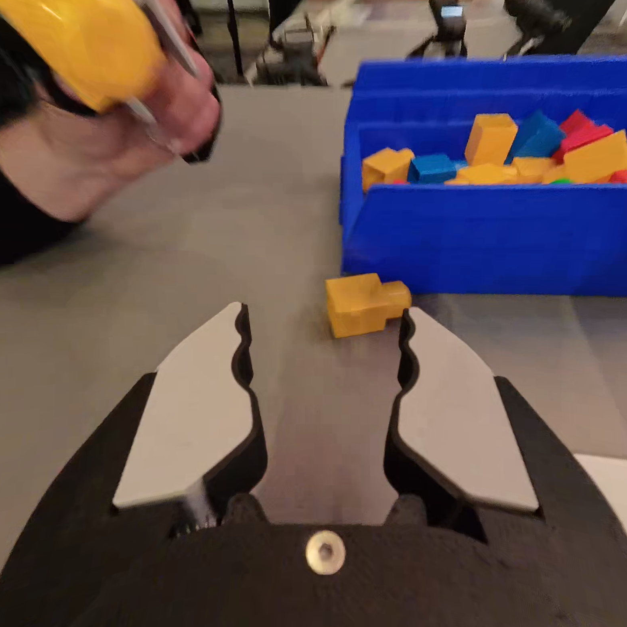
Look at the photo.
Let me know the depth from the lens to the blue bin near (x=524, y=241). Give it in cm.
20.4

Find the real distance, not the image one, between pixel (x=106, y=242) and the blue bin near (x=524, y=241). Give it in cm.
35.5

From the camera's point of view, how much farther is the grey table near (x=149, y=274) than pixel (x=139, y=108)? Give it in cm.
12.4

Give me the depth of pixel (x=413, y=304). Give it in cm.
25.5

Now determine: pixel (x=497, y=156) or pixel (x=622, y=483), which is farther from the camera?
pixel (x=497, y=156)

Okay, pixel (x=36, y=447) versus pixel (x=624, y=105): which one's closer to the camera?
pixel (x=36, y=447)

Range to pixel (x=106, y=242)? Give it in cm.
32.2

